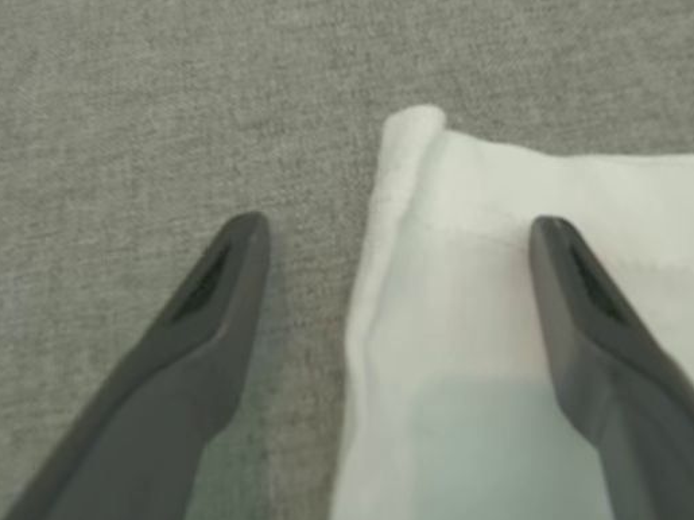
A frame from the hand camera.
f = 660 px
From the camera, how far is pixel (535, 415) in centimetres? Tell me briefly.

Somewhere near 9.0 cm.

Please tell me the depth of pixel (484, 201) as seen from the camera. Measure in centimetres. Tell me briefly.

Roughly 10.1 cm from the viewpoint.

what is distance between pixel (6, 138) and pixel (549, 190)
Measure in centimetres. Tell me briefly.

approx 9.7 cm

Of the two, pixel (675, 177) and pixel (6, 138), which is closest to the camera? Tell me briefly.

Pixel (675, 177) is the nearer one.

Can you tell if pixel (687, 3) is more than 16 cm away from the camera? Answer yes or no.

No.

